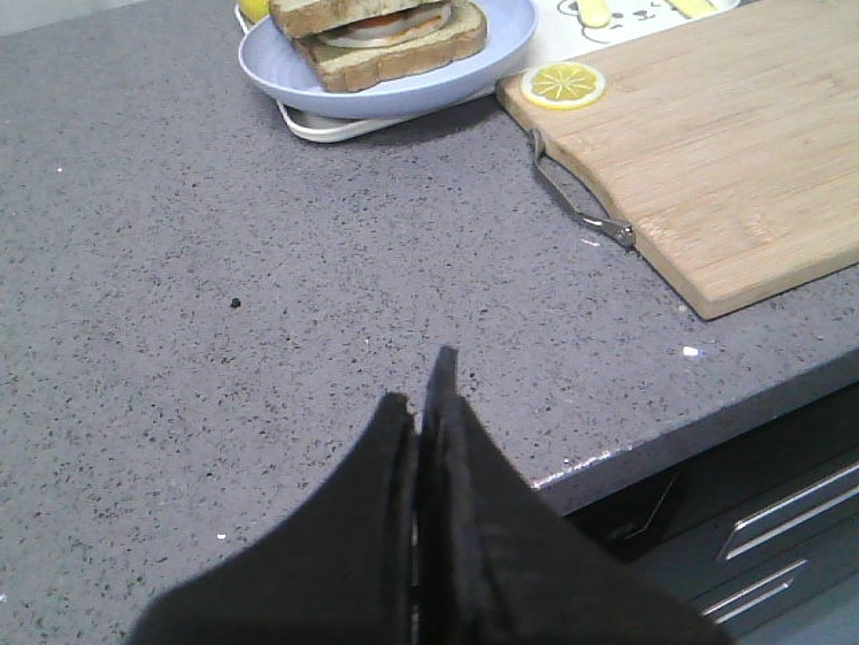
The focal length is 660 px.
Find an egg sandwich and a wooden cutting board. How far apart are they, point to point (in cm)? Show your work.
Egg sandwich: at (359, 43), depth ≈ 48.2 cm
Wooden cutting board: at (717, 144), depth ≈ 39.9 cm
Offset in the image plane ≈ 24.3 cm
Depth offset = 48.2 − 39.9 = 8.3 cm
Straight-line distance = √(offset in the image plane² + depth offset²) = √(24.3² + 8.3²) = 25.7 cm
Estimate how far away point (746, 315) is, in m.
0.330
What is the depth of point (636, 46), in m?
0.488
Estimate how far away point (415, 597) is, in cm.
9.4
